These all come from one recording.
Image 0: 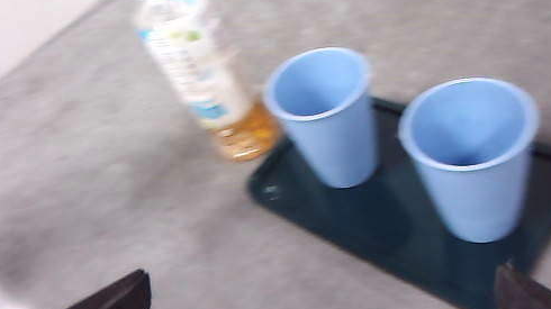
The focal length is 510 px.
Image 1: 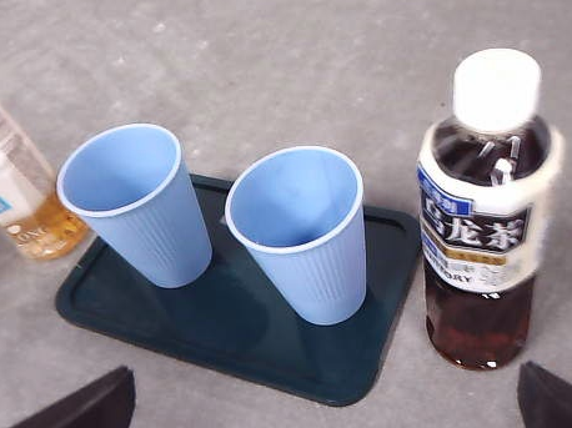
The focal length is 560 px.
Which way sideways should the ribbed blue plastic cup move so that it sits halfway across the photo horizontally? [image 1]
right

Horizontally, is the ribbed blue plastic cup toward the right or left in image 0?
right

